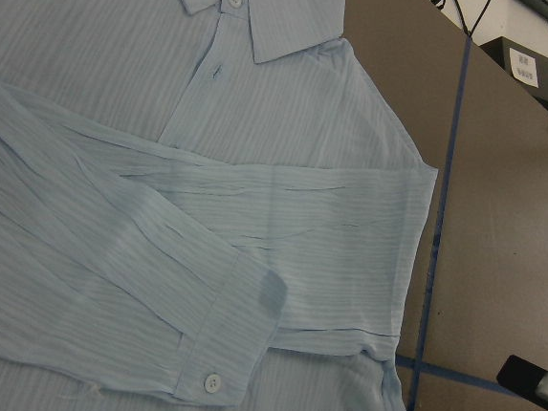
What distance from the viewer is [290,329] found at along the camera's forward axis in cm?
35.0

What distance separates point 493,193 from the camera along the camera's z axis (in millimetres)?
554

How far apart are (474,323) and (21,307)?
1.483ft

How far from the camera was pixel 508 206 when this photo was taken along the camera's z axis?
0.570 m

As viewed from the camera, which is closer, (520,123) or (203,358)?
(203,358)

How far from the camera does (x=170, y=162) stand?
1.034 ft

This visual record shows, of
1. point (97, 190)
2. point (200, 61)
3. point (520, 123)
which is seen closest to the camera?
point (97, 190)

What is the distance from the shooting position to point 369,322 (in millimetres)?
391

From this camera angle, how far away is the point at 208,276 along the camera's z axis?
31.9 cm

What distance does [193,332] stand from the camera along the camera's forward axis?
0.308 meters

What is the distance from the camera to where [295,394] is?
35.5 centimetres

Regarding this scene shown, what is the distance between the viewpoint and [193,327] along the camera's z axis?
308 mm

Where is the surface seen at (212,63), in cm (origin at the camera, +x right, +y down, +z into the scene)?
(-4.7, -11.0, 34.4)

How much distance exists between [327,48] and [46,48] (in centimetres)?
24.0

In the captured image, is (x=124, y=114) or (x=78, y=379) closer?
(x=78, y=379)

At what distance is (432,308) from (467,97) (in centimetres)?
26.2

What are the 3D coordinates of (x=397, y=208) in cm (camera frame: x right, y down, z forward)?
(12.1, 0.3, 43.8)

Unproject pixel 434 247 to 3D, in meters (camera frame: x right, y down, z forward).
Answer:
(0.171, 0.044, 0.476)

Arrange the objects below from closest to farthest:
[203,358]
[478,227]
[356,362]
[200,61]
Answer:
[203,358] < [200,61] < [356,362] < [478,227]

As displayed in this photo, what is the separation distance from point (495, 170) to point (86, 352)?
1.667 feet

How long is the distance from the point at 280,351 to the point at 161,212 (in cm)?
14.5

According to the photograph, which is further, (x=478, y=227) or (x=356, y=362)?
(x=478, y=227)

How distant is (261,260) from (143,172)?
0.112 metres
